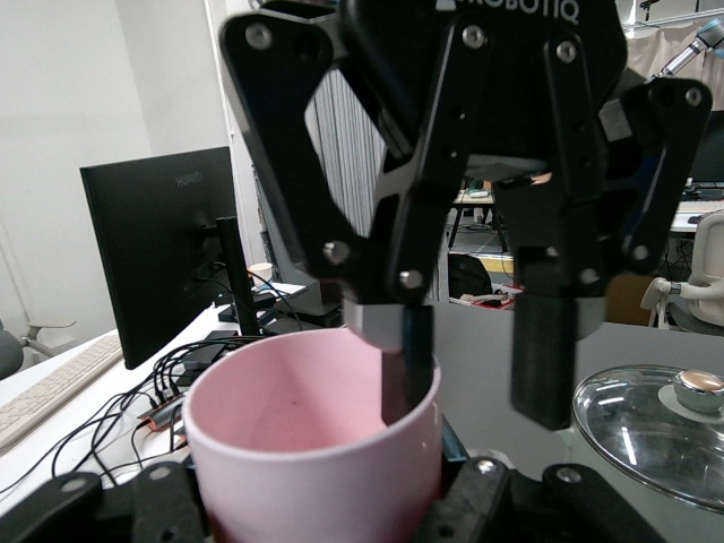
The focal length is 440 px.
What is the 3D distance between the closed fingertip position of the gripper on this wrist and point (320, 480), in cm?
8.4

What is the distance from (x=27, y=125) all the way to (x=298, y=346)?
241.4 centimetres

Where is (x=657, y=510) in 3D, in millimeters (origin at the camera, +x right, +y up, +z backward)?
(276, -222, -410)

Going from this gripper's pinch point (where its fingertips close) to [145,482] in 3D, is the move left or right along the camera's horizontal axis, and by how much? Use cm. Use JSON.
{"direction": "left", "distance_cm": 4.4}

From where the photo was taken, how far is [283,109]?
101 mm

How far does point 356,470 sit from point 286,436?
6.0 centimetres

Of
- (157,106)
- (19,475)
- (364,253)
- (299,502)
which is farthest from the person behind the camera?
(157,106)

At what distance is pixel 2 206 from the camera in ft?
6.122

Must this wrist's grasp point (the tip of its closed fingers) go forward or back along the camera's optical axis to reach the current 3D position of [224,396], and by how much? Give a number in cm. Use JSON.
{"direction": "back", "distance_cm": 4.2}

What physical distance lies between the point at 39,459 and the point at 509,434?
78.4 centimetres

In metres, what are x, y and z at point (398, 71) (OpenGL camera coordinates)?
(0.008, 0.050, -0.108)

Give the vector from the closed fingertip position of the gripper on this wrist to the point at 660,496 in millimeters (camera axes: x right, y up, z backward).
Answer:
(286, -144, -242)

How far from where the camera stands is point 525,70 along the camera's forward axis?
0.118 m

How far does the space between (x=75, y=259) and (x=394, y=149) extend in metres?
2.469

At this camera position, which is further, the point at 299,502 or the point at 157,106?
the point at 157,106

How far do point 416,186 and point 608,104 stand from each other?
7.8cm

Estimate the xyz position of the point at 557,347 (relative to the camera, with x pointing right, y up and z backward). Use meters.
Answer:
(0.060, -0.023, -0.138)

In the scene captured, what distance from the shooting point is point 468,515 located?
8.8 centimetres

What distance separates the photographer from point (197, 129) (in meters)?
2.222

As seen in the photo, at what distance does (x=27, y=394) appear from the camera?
2.963ft

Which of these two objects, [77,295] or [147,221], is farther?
[77,295]

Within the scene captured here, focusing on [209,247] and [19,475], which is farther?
[209,247]

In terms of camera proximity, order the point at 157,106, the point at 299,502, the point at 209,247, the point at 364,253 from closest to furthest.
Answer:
the point at 299,502, the point at 364,253, the point at 209,247, the point at 157,106

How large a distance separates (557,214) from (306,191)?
0.074m

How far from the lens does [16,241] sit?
6.278ft

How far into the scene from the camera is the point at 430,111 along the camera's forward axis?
0.107 metres

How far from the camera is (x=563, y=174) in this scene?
0.121 m
